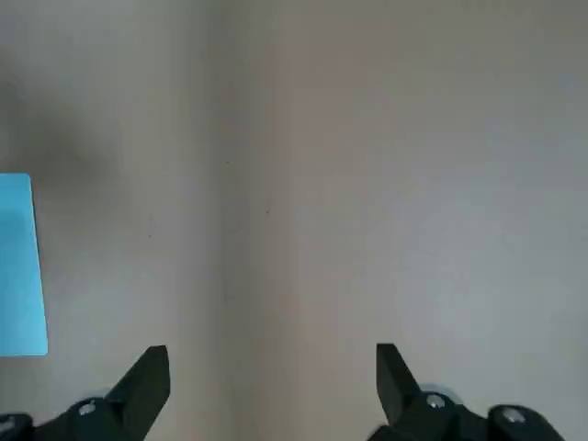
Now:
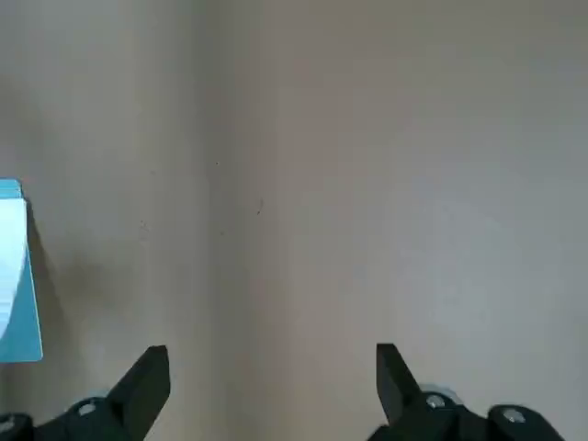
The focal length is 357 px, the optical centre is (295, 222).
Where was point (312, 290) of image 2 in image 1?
[319, 291]
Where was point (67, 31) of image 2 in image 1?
[81, 27]
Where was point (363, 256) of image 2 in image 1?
[370, 258]
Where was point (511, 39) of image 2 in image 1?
[523, 44]
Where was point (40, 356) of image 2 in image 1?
[45, 352]
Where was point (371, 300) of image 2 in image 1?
[378, 302]
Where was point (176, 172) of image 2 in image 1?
[186, 170]
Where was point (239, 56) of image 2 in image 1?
[252, 56]
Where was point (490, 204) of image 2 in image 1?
[498, 209]
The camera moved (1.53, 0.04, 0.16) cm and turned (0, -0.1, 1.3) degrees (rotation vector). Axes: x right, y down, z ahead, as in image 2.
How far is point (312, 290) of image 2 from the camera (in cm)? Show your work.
In image 1: (319, 291)
Lens distortion: small
With the camera's turn undone = (319, 291) rotated by (0, 0.1, -1.3) degrees = (321, 290)
Disparity in x = 321 - 312 = 9 px, too small to triangulate
Depth ≈ 58.9 cm
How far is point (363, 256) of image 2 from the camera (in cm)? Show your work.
In image 1: (370, 258)
Lens distortion: small
With the camera's turn undone = (370, 258) rotated by (0, 0.1, -1.3) degrees = (371, 256)
Disparity in x = 371 - 363 = 8 px, too small to triangulate
Depth ≈ 58.1 cm
